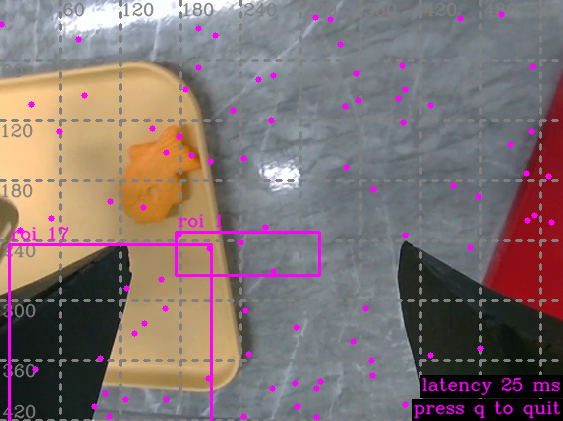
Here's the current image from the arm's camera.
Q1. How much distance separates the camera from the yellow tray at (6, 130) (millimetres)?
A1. 296 millimeters

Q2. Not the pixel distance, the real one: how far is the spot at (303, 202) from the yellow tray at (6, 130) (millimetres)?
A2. 195 millimeters

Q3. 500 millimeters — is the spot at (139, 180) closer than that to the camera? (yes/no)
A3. Yes

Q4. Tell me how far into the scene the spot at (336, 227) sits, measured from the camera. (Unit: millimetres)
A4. 277 millimeters

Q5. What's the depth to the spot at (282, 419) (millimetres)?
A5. 340 millimeters

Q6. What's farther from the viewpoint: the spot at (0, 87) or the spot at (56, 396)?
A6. The spot at (0, 87)

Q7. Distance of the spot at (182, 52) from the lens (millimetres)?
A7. 257 millimeters

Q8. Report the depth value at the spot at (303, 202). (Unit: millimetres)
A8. 276 millimeters

